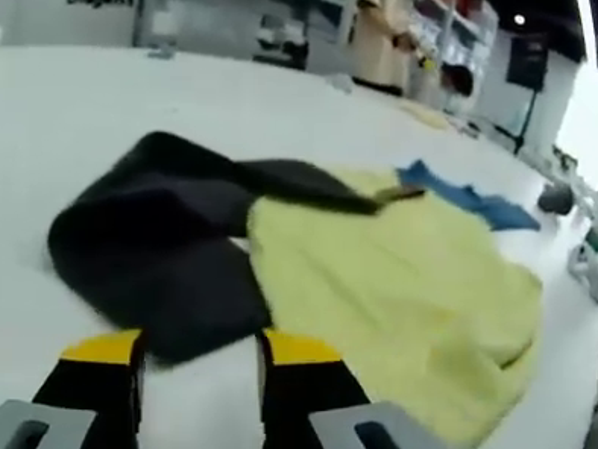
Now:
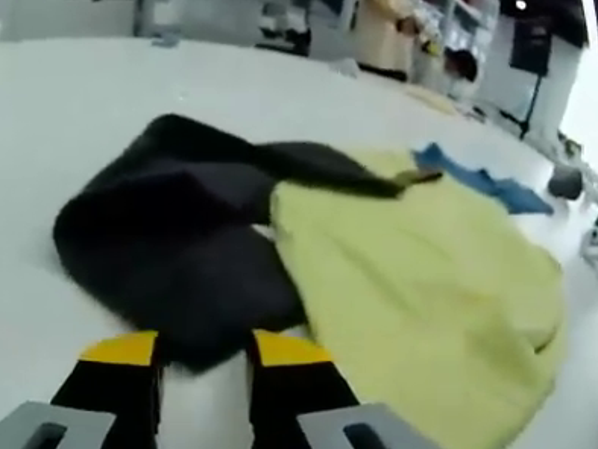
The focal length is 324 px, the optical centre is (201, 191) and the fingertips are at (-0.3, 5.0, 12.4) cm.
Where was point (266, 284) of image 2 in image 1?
[239, 294]
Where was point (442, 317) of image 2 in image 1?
[408, 333]
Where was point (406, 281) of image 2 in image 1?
[375, 296]
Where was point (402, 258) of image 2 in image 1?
[373, 273]
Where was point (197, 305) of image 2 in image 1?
[175, 311]
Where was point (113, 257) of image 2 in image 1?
[100, 264]
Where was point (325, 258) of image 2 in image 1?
[296, 272]
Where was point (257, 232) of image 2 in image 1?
[234, 245]
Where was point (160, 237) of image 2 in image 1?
[143, 247]
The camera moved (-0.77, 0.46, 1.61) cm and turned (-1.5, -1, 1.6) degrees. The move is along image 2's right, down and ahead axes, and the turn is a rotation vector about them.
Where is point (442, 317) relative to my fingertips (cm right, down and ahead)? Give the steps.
Match in image 1: (408, 333)
Lens distortion: too large to triangulate
Depth ≈ 13.6 cm
Right of the camera ≈ 13.8 cm
Down from the camera ≈ 7.2 cm
Offset = (right, down, depth) − fingertips = (13.8, 7.2, 13.6) − (-0.3, 5.0, 12.4) = (14.1, 2.2, 1.2) cm
Between the fingers? no
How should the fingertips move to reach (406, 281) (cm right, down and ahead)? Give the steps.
Match in image 1: (375, 296)
Lens distortion: too large to triangulate
Depth ≈ 16.1 cm
Right of the camera ≈ 12.3 cm
Down from the camera ≈ 5.4 cm
Offset = (right, down, depth) − fingertips = (12.3, 5.4, 16.1) − (-0.3, 5.0, 12.4) = (12.6, 0.4, 3.7) cm
Between the fingers? no
